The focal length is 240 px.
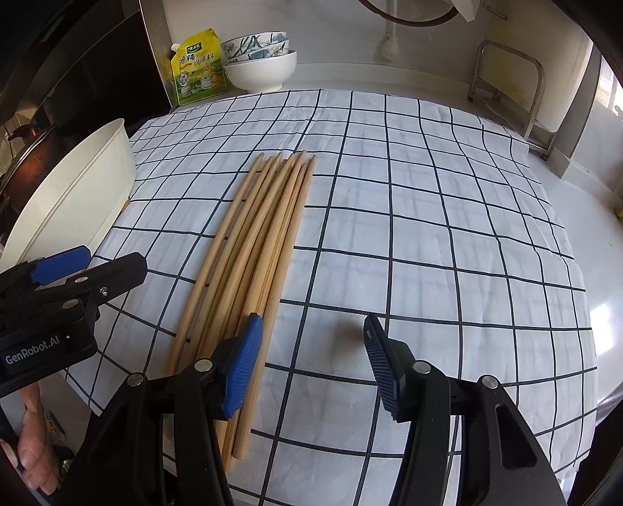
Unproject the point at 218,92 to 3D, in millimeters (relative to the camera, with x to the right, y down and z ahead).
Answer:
(-204, -373, 388)

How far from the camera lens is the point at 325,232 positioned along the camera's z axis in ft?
0.531

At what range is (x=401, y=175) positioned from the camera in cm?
19.2

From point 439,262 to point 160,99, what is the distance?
59.5 cm

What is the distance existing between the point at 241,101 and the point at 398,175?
0.280 meters

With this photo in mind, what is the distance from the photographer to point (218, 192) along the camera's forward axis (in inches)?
7.68

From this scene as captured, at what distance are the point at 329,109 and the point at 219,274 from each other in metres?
0.259

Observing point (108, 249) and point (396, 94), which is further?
point (396, 94)

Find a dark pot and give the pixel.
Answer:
(27, 156)

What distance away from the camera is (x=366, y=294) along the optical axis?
0.136 meters

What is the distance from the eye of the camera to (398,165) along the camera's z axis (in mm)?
200

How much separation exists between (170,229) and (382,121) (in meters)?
0.267

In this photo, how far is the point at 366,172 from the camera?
0.195 metres

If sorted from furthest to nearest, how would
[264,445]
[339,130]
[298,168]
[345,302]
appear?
1. [339,130]
2. [298,168]
3. [345,302]
4. [264,445]

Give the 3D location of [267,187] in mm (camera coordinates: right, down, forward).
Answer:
(-37, -64, 185)

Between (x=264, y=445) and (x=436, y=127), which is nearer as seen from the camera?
(x=264, y=445)

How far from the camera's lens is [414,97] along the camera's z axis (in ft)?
1.055

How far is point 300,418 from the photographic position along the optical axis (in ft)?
0.335
